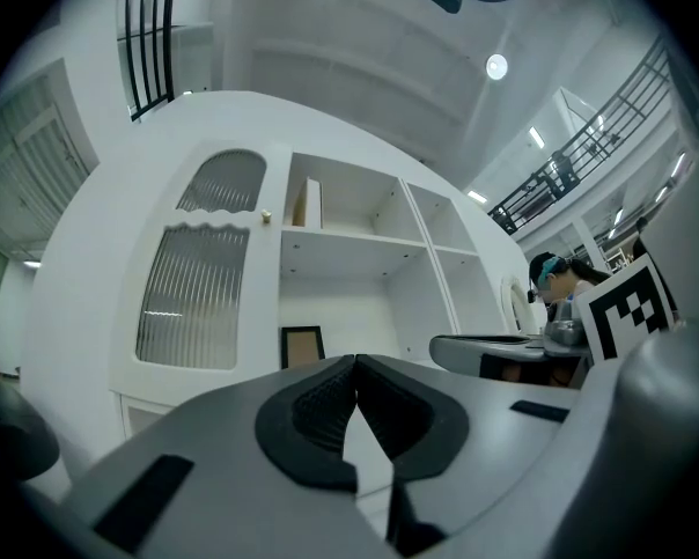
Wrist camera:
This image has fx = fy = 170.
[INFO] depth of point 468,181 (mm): 4244
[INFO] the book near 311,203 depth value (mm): 432
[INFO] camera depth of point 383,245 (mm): 447
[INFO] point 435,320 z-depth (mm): 436
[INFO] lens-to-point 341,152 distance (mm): 1021
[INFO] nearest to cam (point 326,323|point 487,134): point 326,323
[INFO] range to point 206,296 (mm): 238
